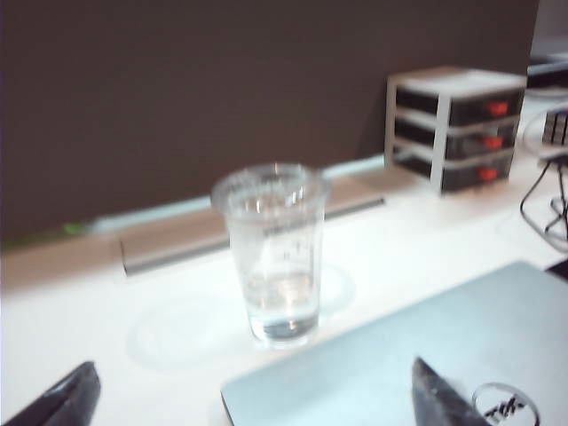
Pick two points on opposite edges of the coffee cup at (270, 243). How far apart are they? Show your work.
Physical size ≈ 16.0 cm
Edges: (270, 164), (270, 345)
Size in pixels = 345 - 164 = 181 px
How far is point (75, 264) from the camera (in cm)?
50.3
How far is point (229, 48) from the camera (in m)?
0.54
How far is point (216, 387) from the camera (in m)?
0.32
